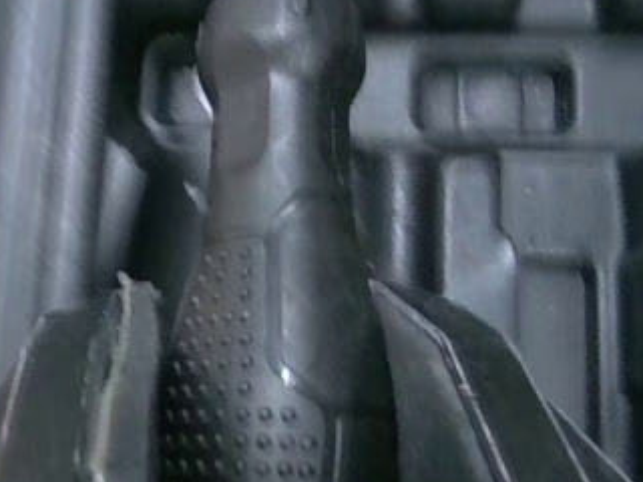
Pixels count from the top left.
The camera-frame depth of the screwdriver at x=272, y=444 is 3 in.
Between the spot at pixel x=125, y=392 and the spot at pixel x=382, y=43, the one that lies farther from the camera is the spot at pixel x=382, y=43.
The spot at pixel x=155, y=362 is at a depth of 3 in.
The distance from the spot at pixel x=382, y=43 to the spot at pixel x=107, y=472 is 3 in.
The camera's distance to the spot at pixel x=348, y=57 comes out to 4 in.
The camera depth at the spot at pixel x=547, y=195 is 5 in.
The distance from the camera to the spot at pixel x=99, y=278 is 4 in.
